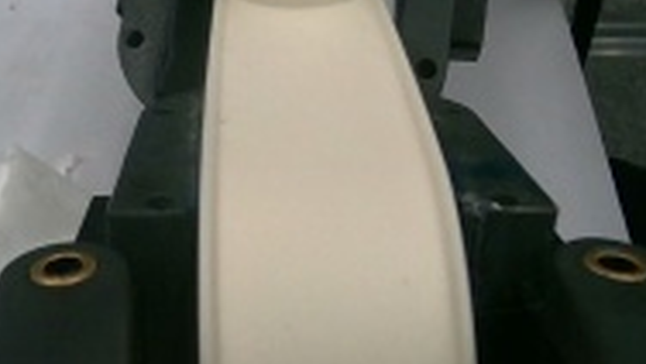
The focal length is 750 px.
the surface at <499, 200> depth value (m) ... 0.087
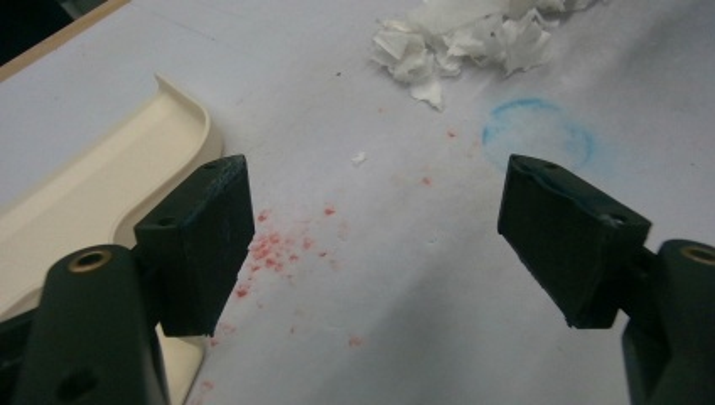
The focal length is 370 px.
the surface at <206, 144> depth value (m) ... 0.182
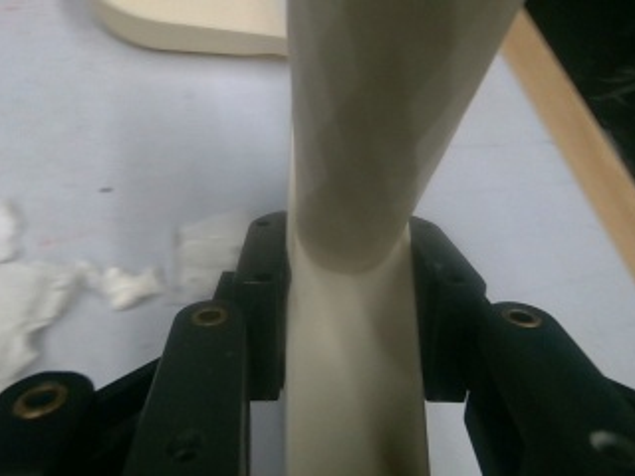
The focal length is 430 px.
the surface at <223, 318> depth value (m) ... 0.072
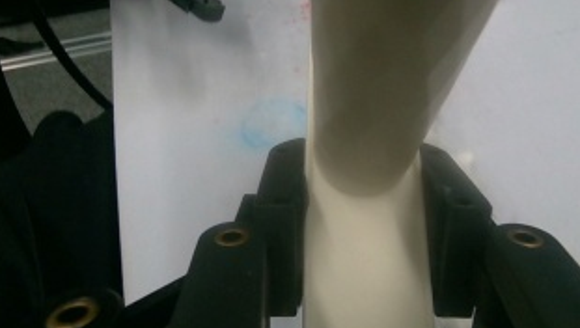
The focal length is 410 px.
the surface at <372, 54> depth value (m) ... 0.061
